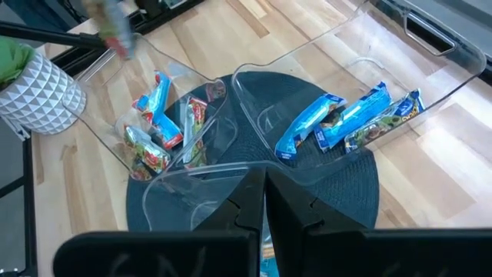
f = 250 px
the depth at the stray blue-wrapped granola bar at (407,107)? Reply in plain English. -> Close to 33.7 centimeters.
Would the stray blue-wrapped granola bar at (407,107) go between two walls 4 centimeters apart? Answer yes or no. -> yes
